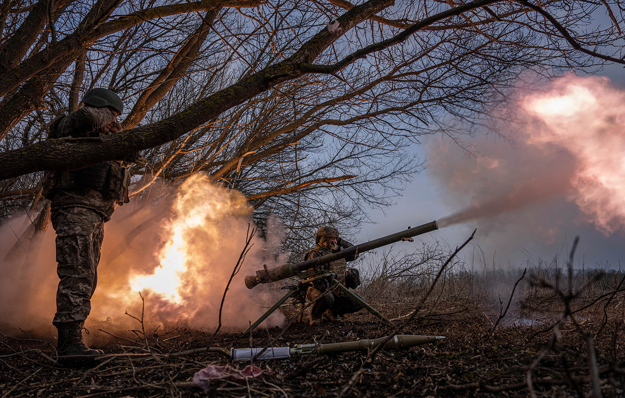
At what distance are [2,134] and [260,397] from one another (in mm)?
4367

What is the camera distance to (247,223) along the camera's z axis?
27.6ft

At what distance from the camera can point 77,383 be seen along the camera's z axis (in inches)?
115

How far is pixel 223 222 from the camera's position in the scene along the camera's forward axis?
7707mm

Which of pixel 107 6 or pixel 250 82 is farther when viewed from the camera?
pixel 107 6

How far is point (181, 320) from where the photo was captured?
21.1 ft

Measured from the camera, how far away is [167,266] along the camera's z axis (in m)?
6.76

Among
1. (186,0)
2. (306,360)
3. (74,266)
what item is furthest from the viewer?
(186,0)

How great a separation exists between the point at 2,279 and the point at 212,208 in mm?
3840

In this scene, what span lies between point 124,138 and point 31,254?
529 centimetres

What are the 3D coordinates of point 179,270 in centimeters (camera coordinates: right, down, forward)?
(-239, 129, 682)

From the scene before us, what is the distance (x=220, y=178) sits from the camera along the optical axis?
27.3 ft

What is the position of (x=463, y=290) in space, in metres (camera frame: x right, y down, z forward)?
(3.33, 2.02, 8.38)

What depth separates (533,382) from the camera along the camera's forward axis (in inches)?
80.4

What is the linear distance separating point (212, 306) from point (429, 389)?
17.2 feet

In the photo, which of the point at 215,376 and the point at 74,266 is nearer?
the point at 215,376

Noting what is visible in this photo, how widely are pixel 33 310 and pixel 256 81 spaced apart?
566 centimetres

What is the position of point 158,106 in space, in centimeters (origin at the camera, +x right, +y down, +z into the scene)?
(-397, -238, 978)

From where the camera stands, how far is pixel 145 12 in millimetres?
4957

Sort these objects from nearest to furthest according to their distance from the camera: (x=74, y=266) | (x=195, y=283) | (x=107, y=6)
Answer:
1. (x=74, y=266)
2. (x=107, y=6)
3. (x=195, y=283)

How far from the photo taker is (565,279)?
21.2 feet

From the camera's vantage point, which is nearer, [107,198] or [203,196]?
[107,198]

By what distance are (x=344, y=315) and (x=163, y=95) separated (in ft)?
17.8
